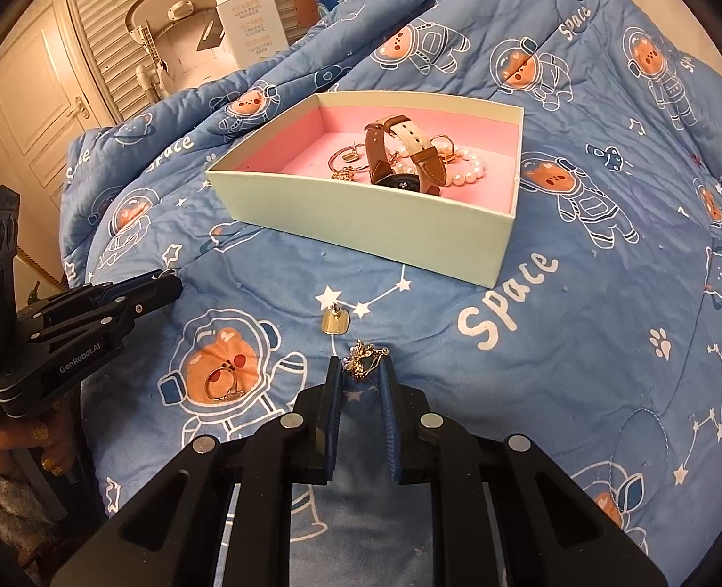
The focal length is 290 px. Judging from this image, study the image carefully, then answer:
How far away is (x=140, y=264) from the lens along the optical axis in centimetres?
19.6

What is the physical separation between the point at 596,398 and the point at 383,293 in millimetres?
122

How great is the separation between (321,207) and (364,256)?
3.7 centimetres

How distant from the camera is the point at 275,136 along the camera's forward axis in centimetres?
21.9

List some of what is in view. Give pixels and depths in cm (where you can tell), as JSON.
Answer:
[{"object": "gold tag", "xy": [334, 320], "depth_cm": 14.4}, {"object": "gold charm", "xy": [362, 358], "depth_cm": 12.5}, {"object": "watch", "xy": [397, 156], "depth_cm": 22.2}, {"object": "gold ring", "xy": [222, 383]}]

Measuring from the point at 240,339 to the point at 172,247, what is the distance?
12.7 centimetres

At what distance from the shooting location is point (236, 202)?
7.38 inches

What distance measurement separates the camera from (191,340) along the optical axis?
5.81 inches

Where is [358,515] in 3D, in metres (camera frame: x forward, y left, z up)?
(0.088, 0.001, -0.086)

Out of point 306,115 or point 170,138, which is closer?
point 306,115

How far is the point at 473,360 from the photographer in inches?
4.70

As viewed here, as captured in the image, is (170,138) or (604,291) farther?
(170,138)

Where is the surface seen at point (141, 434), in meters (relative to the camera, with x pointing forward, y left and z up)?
(0.111, 0.120, -0.078)

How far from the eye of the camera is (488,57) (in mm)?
218

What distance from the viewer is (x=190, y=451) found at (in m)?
0.06

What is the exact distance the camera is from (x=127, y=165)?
0.25 meters

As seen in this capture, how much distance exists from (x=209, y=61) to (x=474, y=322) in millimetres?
1466

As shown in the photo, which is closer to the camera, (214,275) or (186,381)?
(186,381)
